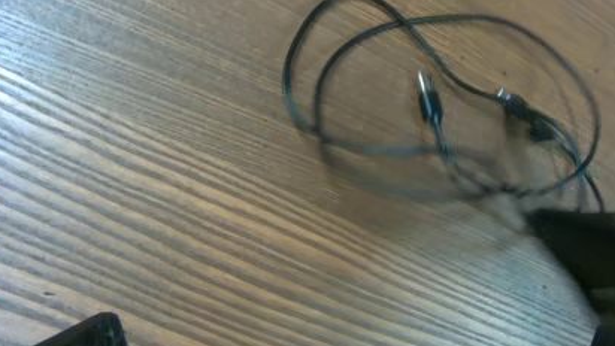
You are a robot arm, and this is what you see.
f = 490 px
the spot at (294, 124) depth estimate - 28.7 centimeters.
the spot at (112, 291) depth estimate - 25.4 centimeters.
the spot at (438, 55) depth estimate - 31.8 centimeters.
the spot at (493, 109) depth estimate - 32.7 centimeters.
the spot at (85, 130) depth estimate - 25.6 centimeters.
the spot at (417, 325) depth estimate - 29.8 centimeters.
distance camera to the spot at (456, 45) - 32.3 centimeters.
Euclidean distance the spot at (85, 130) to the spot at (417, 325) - 21.8 centimeters.
